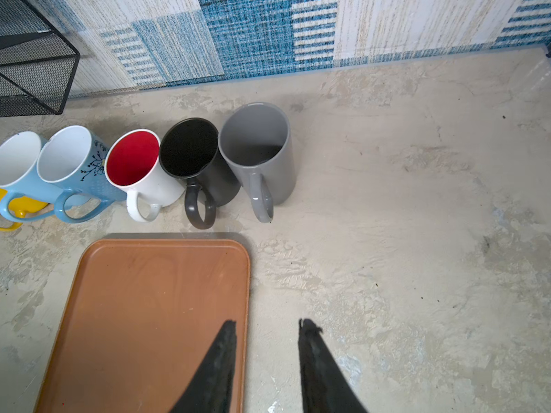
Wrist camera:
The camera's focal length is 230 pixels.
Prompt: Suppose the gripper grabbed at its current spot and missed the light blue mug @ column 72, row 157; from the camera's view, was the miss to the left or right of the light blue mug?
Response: right

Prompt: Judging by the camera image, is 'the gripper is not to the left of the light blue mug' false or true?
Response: true

